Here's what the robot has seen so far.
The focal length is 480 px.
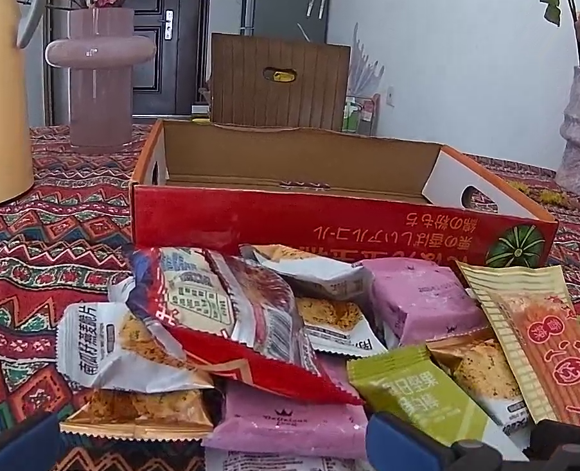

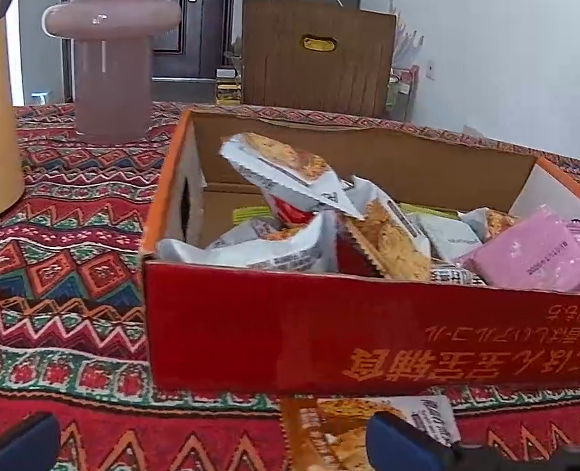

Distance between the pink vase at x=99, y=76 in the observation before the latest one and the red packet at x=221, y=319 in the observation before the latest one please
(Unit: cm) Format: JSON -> {"value_cm": 51.4}
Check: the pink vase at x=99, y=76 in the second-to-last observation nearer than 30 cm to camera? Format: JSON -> {"value": false}
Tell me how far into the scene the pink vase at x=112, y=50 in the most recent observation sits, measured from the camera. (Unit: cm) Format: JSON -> {"value_cm": 45.1}
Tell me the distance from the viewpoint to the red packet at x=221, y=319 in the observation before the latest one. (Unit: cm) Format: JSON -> {"value_cm": 17.6}
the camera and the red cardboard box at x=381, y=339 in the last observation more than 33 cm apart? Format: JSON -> {"value": false}
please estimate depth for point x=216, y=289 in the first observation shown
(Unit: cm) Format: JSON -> {"value_cm": 19.7}
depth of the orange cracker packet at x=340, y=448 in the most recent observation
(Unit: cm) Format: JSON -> {"value_cm": 17.6}
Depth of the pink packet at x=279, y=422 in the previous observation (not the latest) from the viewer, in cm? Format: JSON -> {"value_cm": 17.8}
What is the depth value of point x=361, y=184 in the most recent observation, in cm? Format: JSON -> {"value_cm": 26.1}
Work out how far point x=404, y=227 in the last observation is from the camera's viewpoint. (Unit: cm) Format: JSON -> {"value_cm": 25.4}
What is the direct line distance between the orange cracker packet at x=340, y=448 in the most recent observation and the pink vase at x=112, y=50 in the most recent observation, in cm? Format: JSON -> {"value_cm": 44.1}
